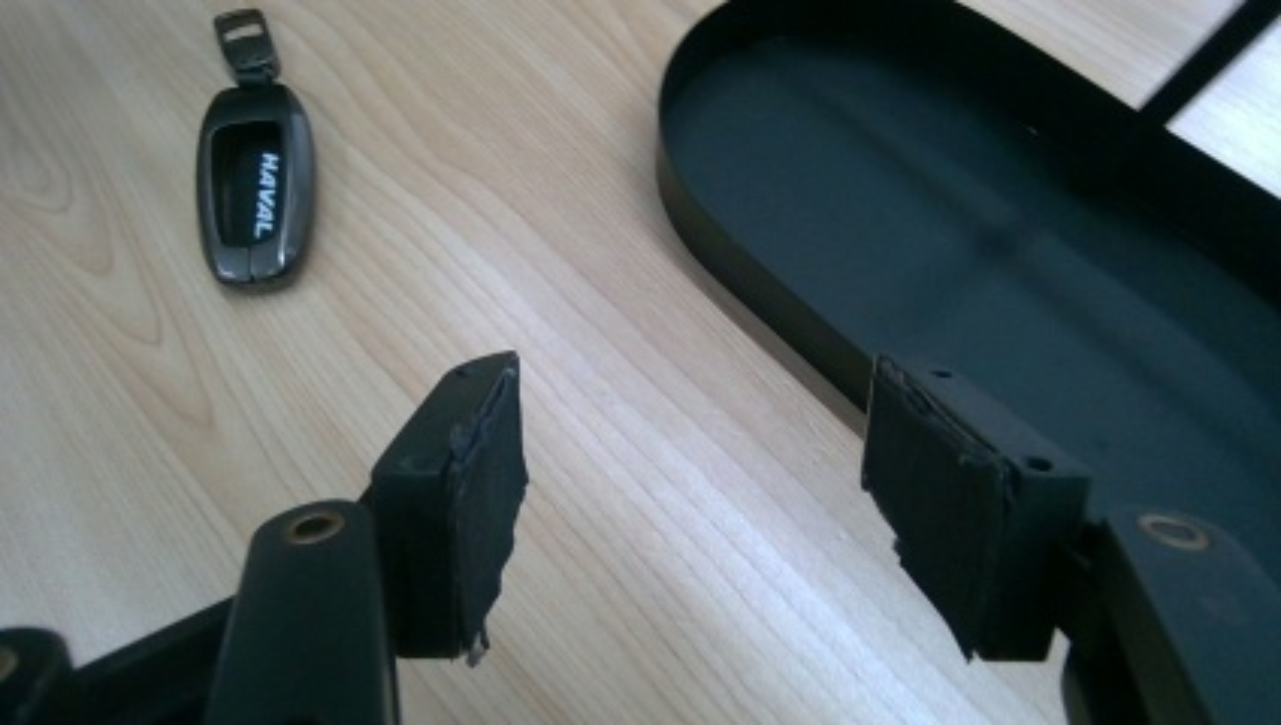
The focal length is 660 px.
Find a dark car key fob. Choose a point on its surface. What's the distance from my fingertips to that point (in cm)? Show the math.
Where the fingertips would meet: at (691, 400), depth ≈ 11.2 cm
Dark car key fob: at (255, 161), depth ≈ 24.6 cm
Forward = object depth − fingertip depth = 24.6 − 11.2 = 13.4 cm
Right of the fingertips ≈ -15.3 cm
Down from the fingertips ≈ -8.2 cm
Straight-line distance = √(forward² + right² + down²) = √(13.4² + (-15.3)² + (-8.2)²) = 21.9 cm
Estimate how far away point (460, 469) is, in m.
0.070
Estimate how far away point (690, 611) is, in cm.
19.8
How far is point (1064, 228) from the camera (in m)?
0.258
